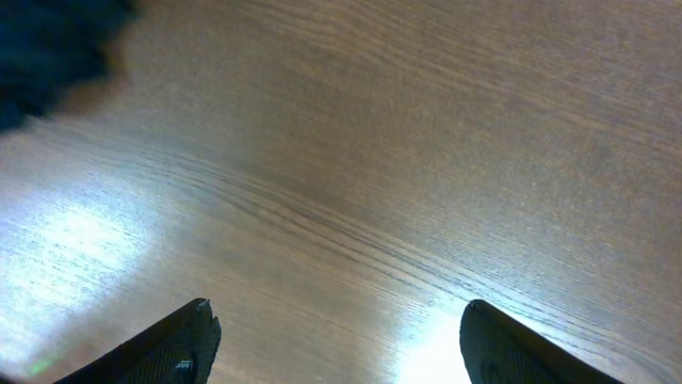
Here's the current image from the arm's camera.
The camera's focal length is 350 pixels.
Question: vertical offset, wrist-cam image, gripper line to the dark fabric at column 55, row 31
Answer in a sentence.
Answer: The gripper's vertical error to the dark fabric at column 55, row 31, expressed in its own frame, is 74 mm up.

Question: Give me the side offset to the dark fabric at column 55, row 31, measured from the fingertips. Answer in a sentence.
Answer: The lateral offset of the dark fabric at column 55, row 31 from the gripper fingertips is 264 mm left.

Question: Distance the end effector must still advance to draw level with the dark fabric at column 55, row 31? Answer in a sentence.
Answer: The gripper's remaining advance to be level with the dark fabric at column 55, row 31 is 278 mm.

